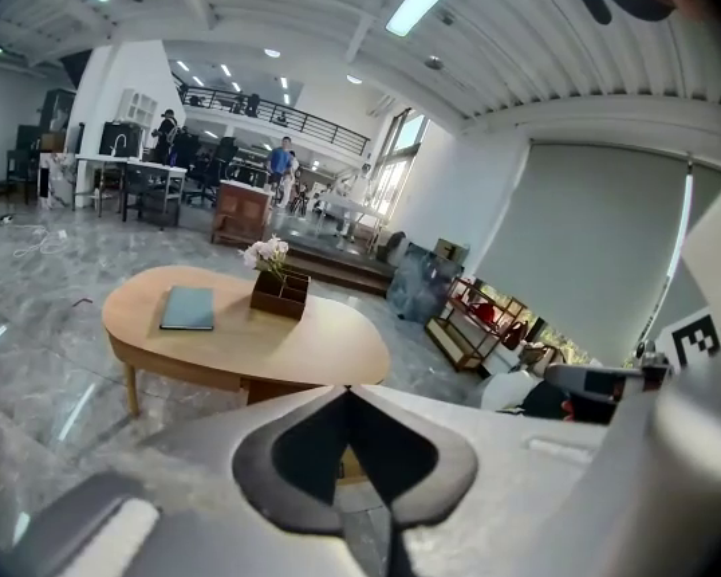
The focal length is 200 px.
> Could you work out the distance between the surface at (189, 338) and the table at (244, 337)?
0.15 m
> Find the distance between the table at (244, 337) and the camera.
0.52 m
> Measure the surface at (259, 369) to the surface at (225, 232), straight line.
2.45 m
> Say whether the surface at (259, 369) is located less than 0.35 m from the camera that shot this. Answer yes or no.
no
